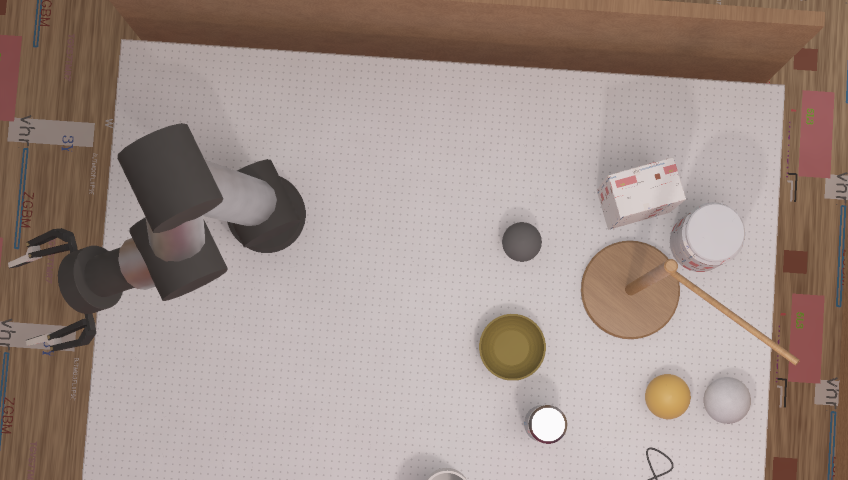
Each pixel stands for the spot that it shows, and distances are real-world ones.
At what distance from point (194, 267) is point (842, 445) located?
5.079 feet

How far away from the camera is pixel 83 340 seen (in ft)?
7.090

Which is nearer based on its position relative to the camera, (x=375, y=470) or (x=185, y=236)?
(x=185, y=236)

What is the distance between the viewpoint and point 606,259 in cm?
248.9

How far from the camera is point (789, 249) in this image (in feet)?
10.515

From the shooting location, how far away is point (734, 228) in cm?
235.6

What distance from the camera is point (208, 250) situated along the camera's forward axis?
2035mm

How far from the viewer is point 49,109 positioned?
323.8 cm

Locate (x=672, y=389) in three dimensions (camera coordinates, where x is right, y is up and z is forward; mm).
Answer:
(350, -211, 2422)

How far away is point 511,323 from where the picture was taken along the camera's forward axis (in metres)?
2.483

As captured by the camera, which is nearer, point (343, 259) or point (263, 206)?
point (263, 206)

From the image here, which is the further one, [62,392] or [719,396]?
[62,392]

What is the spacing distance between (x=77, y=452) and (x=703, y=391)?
4.148ft

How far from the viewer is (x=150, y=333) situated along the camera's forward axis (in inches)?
98.29

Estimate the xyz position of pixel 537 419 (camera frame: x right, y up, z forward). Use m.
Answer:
(0.155, -0.245, 2.348)

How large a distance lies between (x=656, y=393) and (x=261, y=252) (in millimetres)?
602

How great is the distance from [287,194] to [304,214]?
115 millimetres
